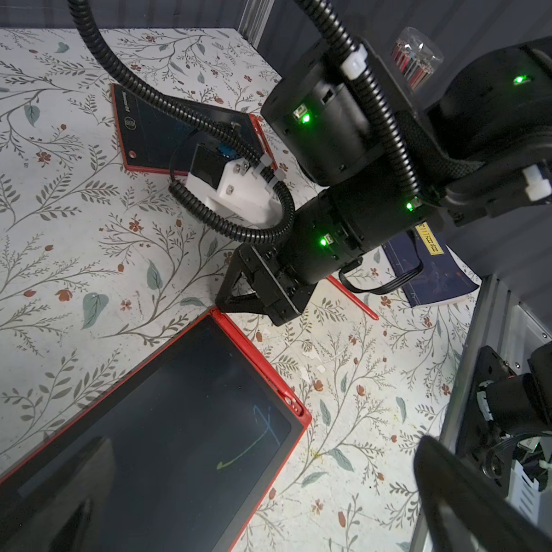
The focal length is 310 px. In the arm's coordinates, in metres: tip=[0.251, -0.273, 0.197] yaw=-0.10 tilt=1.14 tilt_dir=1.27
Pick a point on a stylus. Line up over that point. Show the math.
Stylus: pixel (356, 301)
Spot straight below the gripper: (165, 487)
Gap right in the image ~ 0.215 m
Gap up in the image ~ 0.200 m
Image right, in the arm's axes = (cos(yaw), sin(yaw)) = (cos(-0.10), sin(-0.10)) = (0.995, -0.100)
Image up, in the arm's axes = (-sin(yaw), cos(yaw)) = (0.100, 0.995)
Move = gap right * image right + gap up * image up = 0.215 * (0.995, -0.100) + 0.200 * (0.100, 0.995) = (0.234, 0.178) m
Goal = tip + move = (0.251, -0.273) + (0.234, 0.178) = (0.485, -0.095) m
Length of the move = sqrt(0.234**2 + 0.178**2) = 0.294 m
Already lined up (within 0.02 m)? 0.294 >= 0.02, so no
